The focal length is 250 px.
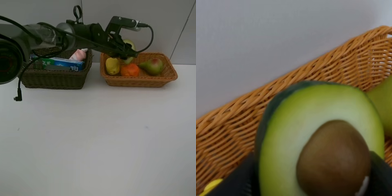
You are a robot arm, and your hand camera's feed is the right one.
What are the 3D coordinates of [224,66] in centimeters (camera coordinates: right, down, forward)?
(-5.1, -2.3, 18.5)

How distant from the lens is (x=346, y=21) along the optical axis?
239mm

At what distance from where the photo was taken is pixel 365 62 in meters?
0.266

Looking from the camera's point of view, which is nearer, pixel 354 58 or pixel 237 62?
pixel 237 62

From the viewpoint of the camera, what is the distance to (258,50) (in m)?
0.196

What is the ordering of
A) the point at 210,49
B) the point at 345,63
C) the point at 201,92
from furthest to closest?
1. the point at 345,63
2. the point at 201,92
3. the point at 210,49

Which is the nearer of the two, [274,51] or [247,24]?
[247,24]

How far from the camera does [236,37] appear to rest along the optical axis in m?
0.172

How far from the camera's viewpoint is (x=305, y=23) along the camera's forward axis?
20.6 centimetres

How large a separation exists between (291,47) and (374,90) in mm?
84

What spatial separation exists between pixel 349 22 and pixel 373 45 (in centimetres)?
4.2

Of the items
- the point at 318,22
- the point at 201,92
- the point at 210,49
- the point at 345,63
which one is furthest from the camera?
the point at 345,63

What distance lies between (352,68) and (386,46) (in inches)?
1.81

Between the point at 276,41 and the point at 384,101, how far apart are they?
0.102 meters

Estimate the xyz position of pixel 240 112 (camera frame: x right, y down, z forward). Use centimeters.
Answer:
(-4.4, 1.2, 20.5)

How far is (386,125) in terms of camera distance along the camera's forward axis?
0.674 feet

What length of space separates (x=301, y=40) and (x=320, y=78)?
4.3cm

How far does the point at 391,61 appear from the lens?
26.7 cm

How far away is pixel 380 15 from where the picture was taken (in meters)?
0.268

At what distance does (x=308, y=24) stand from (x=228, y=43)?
72mm

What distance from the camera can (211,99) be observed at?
201mm

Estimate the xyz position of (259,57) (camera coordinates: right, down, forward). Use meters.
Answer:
(-0.028, -0.032, 0.202)

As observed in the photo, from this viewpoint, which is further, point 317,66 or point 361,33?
point 361,33
